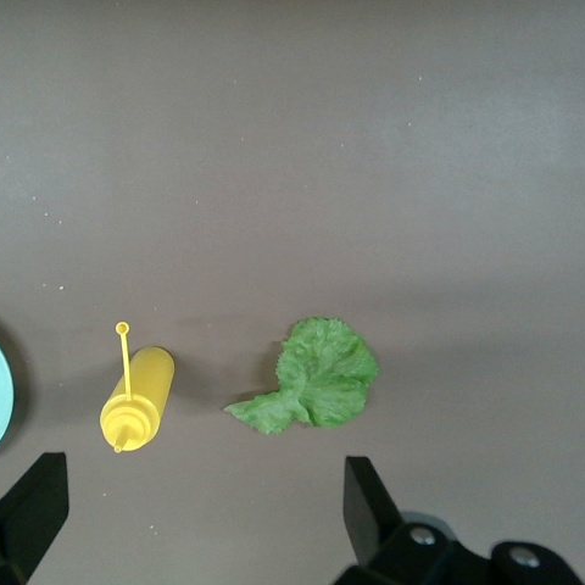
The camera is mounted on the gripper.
Q: Answer true or false: the yellow squeeze bottle at 138,397 is to the right of the green lettuce leaf at 318,382.
A: false
Q: A curtain drawn across the picture starting from the right side would cover which first, the yellow squeeze bottle at 138,397 or the green lettuce leaf at 318,382?
A: the green lettuce leaf
